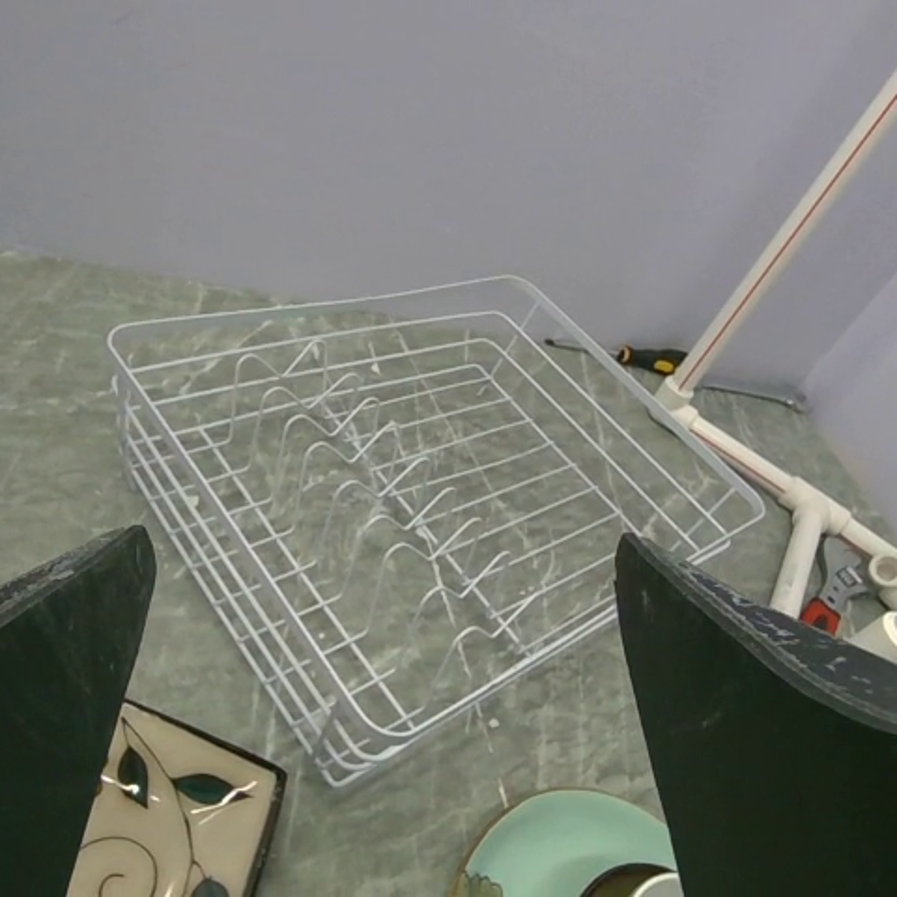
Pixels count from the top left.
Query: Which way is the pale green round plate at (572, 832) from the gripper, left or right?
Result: right
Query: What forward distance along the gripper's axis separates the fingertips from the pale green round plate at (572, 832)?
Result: 4.9 centimeters
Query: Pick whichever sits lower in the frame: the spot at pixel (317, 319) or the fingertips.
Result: the fingertips
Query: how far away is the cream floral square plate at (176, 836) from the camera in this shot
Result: 38.5 centimeters
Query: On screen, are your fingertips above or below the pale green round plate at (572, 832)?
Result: above
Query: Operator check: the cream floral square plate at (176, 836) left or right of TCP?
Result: left
